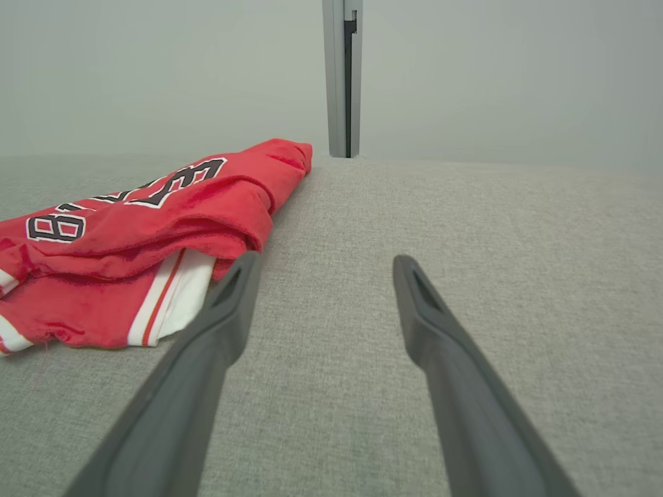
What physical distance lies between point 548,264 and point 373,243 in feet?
0.415

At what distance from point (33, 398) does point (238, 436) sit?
0.383 ft

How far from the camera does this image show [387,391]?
170mm

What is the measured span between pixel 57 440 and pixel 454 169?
15.86 inches

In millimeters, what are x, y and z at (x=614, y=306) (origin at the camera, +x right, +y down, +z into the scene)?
(179, 37, 209)

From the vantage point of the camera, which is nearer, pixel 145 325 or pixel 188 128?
pixel 145 325

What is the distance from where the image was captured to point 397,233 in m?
0.270

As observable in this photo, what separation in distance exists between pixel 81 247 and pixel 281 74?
21.56 inches

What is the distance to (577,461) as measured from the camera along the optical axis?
0.144 meters

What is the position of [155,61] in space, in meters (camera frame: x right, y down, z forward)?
(-0.357, -0.379, 0.666)

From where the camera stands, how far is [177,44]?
2.100ft

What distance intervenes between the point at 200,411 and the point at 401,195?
0.288 meters

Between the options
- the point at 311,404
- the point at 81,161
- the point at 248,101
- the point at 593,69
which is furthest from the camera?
the point at 248,101

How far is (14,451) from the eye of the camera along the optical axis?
0.498 ft

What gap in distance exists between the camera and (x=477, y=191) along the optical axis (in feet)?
1.090

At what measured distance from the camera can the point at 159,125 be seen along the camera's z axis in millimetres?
750

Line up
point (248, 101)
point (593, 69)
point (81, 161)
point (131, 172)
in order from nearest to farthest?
point (131, 172) < point (81, 161) < point (593, 69) < point (248, 101)

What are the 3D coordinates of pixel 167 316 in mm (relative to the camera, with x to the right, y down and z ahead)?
(-96, 40, 197)

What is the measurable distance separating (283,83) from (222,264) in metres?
0.552

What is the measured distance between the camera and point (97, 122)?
77.5cm

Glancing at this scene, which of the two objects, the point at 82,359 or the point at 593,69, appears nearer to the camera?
the point at 82,359

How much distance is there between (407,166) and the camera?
1.304ft

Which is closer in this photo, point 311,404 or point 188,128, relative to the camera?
point 311,404
